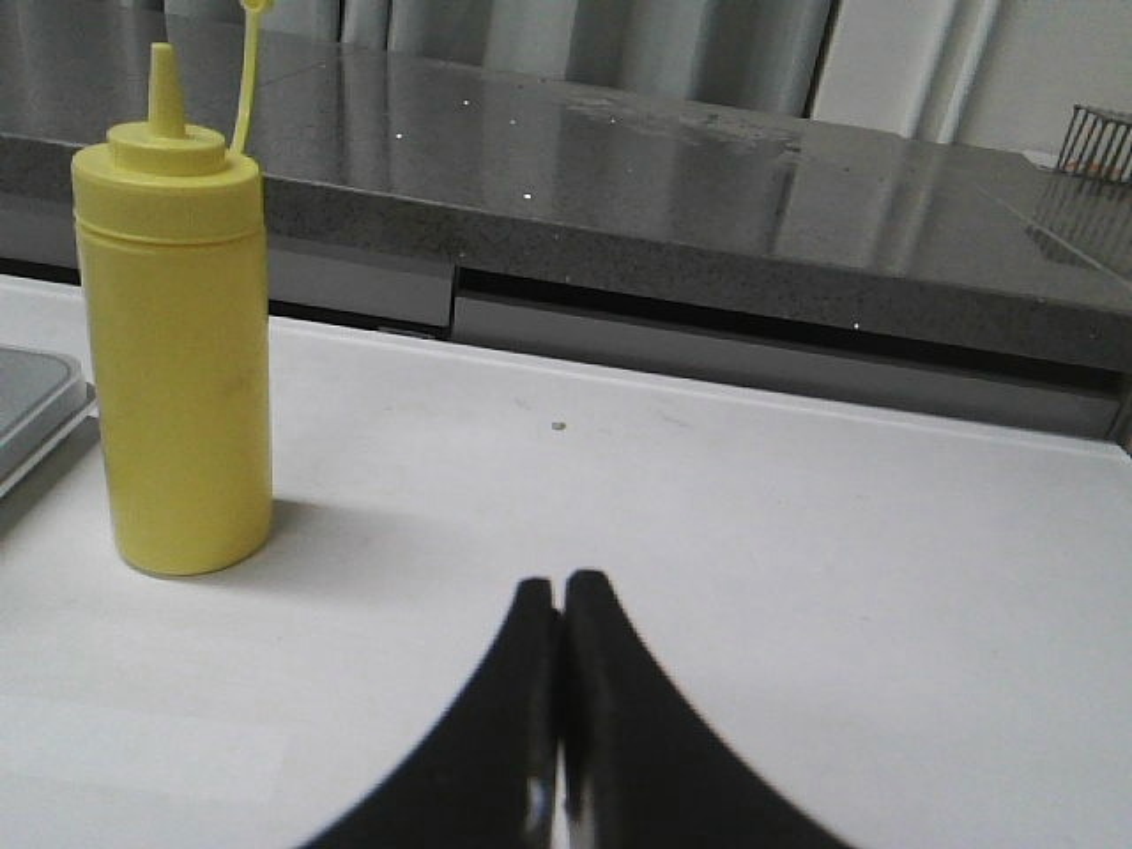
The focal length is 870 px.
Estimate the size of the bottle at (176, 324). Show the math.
Physical size ≈ 19.8 cm
Opposite edges: (158, 44), (193, 574)
Apparent size = √((193 - 158)² + (574 - 44)²) = 531 px
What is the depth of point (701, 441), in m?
0.519
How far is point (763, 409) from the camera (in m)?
0.568
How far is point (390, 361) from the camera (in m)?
0.556
